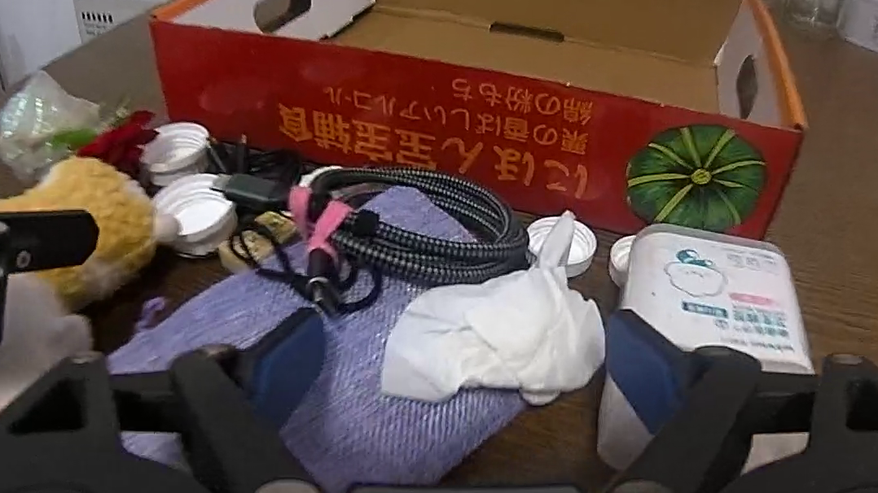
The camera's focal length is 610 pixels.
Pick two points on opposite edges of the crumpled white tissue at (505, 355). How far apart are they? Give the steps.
True size ≈ 4.4 cm
Opposite edges: (466, 285), (533, 404)
Size in pixels = √((533 - 466)² + (404 - 285)²) = 137 px
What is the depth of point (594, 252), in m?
0.249
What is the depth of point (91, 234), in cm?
17.0
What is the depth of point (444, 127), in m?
0.262
